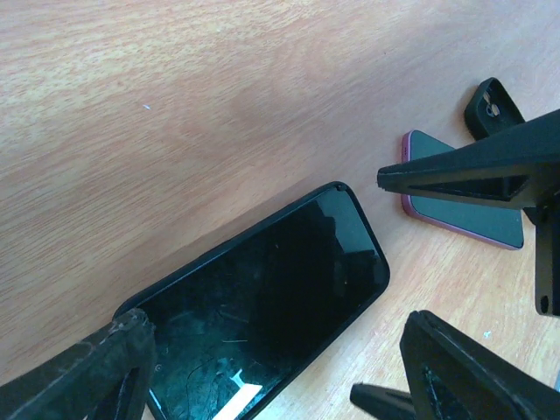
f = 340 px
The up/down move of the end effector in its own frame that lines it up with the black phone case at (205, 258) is 2.1 centimeters down.
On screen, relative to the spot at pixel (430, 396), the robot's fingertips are higher.
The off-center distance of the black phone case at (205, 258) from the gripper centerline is 3.6 centimeters to the left.
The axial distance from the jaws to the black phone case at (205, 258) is 6.5 centimeters.
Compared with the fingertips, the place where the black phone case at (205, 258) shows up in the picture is higher.
